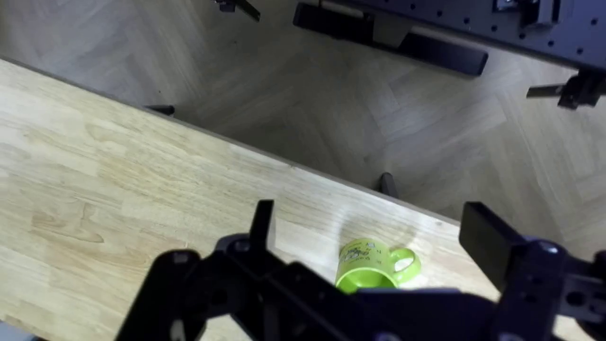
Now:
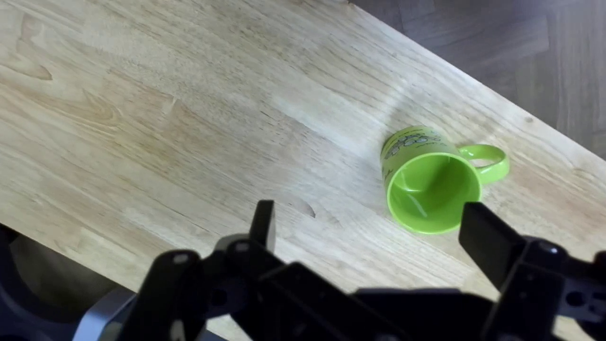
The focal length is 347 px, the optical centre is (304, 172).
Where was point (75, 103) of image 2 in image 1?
[120, 255]
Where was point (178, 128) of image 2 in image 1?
hidden
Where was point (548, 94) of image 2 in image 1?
[521, 153]
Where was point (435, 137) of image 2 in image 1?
[366, 251]
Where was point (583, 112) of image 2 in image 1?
[559, 163]
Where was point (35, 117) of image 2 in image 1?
[93, 268]
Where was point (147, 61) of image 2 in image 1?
[166, 221]
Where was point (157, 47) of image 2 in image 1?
[171, 211]
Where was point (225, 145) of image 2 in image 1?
hidden
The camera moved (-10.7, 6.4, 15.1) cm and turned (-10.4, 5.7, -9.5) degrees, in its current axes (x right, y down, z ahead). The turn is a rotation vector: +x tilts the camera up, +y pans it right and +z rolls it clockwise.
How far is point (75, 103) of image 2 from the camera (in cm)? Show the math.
Same point in image 1: (120, 255)
Lens distortion: small
Without the rotation = (120, 255) rotated by (10.4, -5.7, 9.5) degrees = (71, 158)
Disparity in y = 158 - 103 = 55 px
Pixels from centre = 158 - 172 = -14 px
Depth = (focal length * move down - pixels from centre * move ahead) / disparity = (347 * 6.4 - (-14) * 15.1) / 55 = (2220.8 - (-211.4)) / 55 = 2432.2 / 55 = 44.2 cm
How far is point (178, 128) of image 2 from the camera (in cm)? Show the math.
Same point in image 1: hidden, so can't triangulate
Depth by eye ≈ 43.2 cm
